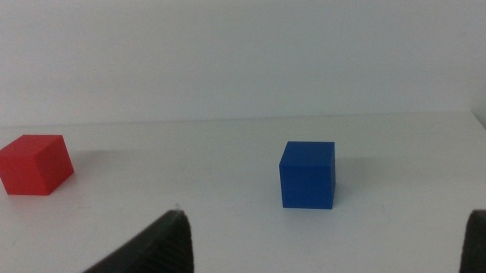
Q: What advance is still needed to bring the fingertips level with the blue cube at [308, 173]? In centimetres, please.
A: roughly 28.3cm
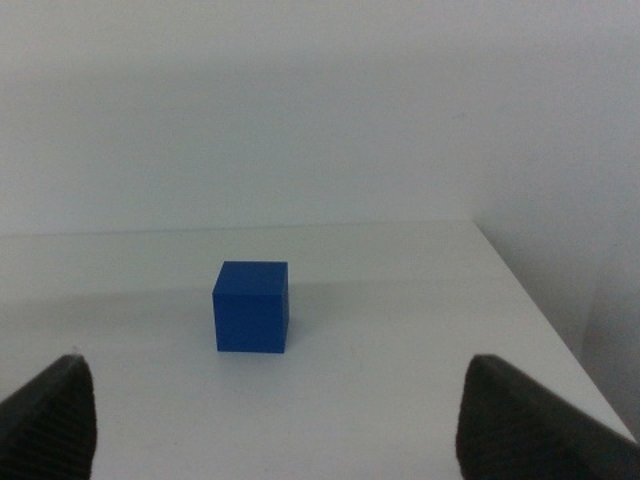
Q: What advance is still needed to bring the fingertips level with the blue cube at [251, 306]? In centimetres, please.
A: roughly 28.3cm
